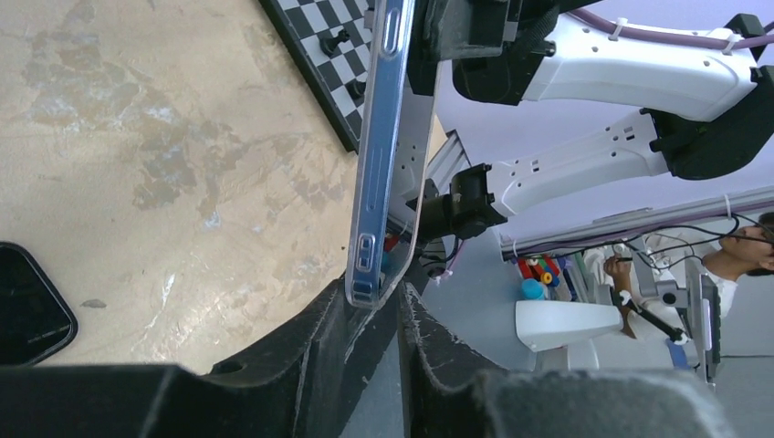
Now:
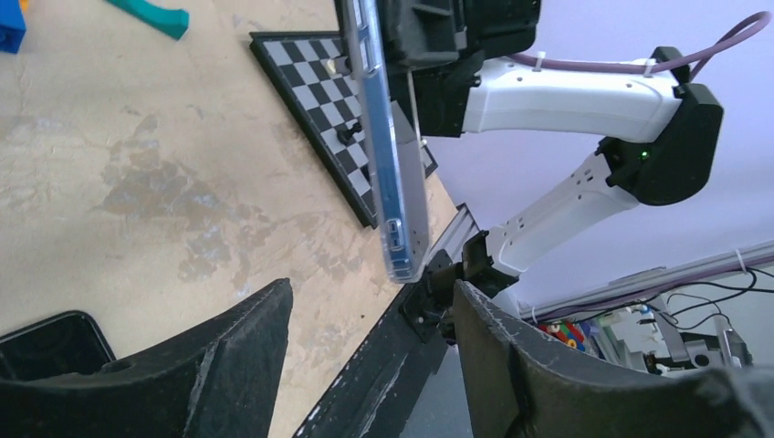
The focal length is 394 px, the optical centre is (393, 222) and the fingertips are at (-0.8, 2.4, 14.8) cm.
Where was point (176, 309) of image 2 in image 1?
[133, 240]
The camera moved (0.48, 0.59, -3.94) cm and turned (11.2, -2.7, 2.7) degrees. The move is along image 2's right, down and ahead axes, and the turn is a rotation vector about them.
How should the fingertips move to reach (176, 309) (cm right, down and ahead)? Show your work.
Match in image 1: (133, 240)
Lens distortion: small
Without the rotation = (133, 240) rotated by (-11.2, 2.7, -2.7) degrees = (154, 329)
Shift in x = 154 - 176 = -22 px
Pixels from centre = 154 - 393 = -239 px
Depth = (focal length * move right - pixels from centre * move ahead) / shift = (394 * 0.48 - (-239) * (-3.94)) / (-22) = (189.12 - 941.66) / (-22) = -752.54 / (-22) = 34.2 cm
Right of the camera ~ -19.0 cm
Down from the camera ~ 7.7 cm
Offset = (right, down, depth) - fingertips = (-19.0, 7.7, 34.2) - (-0.8, 2.4, 14.8) = (-18.2, 5.3, 19.4) cm
Between the fingers? no
